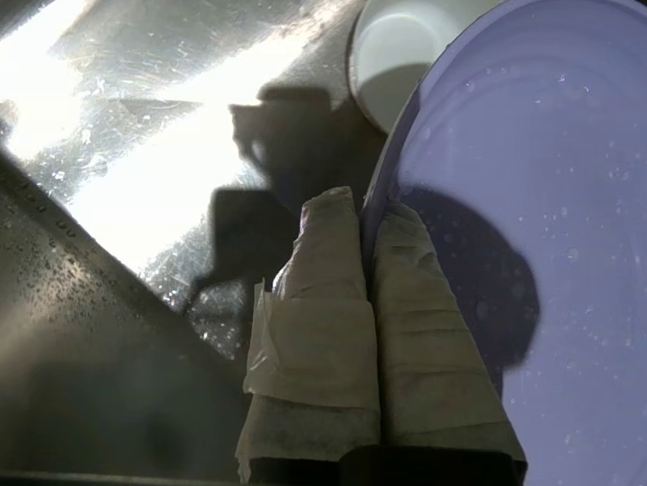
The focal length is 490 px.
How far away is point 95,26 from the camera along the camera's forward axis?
310mm

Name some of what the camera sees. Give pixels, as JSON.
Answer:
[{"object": "lavender plate", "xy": [584, 230]}]

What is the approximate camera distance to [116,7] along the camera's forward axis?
311 mm

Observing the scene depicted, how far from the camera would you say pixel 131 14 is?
31.3 cm

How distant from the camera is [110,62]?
1.030ft
